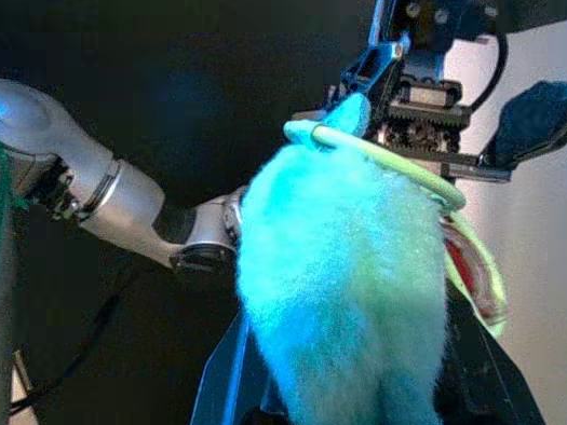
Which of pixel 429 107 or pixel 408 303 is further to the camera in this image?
pixel 429 107

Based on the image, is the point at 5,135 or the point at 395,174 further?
the point at 5,135

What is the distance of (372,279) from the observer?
6.4cm

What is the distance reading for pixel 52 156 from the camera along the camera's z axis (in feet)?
1.011

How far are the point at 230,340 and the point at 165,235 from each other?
0.300m

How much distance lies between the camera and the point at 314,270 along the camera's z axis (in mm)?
64

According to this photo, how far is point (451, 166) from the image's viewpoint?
20.2cm

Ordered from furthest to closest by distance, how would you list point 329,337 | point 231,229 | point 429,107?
point 231,229
point 429,107
point 329,337

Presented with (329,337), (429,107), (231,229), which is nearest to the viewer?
(329,337)

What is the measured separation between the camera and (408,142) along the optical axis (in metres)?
0.205

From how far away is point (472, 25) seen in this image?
0.229 metres

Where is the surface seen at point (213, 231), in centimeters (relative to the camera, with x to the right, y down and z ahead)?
(-6.0, 1.6, 37.8)

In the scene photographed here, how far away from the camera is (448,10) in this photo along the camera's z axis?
0.219 m

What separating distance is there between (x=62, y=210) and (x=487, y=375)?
327 millimetres

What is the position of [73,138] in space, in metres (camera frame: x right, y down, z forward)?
(-0.151, -0.054, 0.322)

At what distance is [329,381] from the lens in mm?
61

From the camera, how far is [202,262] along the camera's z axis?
37.2cm

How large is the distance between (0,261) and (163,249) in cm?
12.3

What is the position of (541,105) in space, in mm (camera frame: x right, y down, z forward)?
(94, -39, 153)

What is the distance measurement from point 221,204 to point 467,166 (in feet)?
0.786

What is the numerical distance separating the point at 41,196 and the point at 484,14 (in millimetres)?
309
